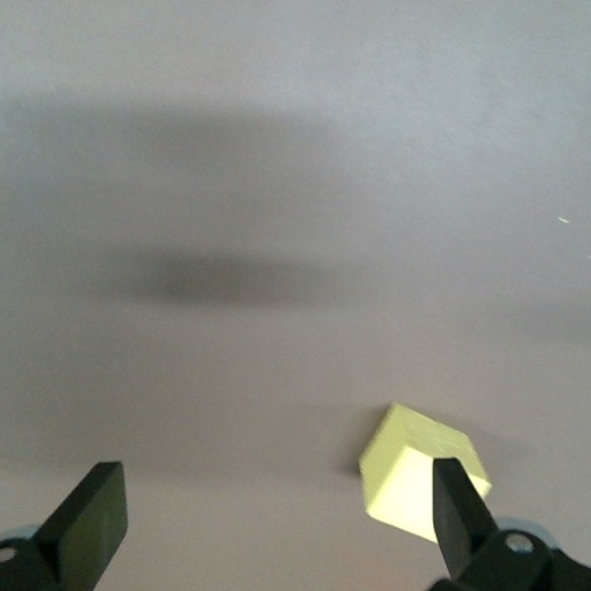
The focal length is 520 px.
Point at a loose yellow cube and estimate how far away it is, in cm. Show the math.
Pixel: (408, 483)
Opposite edges: (397, 528), (448, 427)
Size in pixels = √((448 − 397)² + (528 − 427)²) = 113 px
Real size ≈ 8.1 cm
Depth = focal length × real size / size in pixels = 520 × 8.1 / 113 = 37.3 cm
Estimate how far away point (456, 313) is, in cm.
37.2
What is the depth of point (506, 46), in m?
0.322
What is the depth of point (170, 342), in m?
0.380
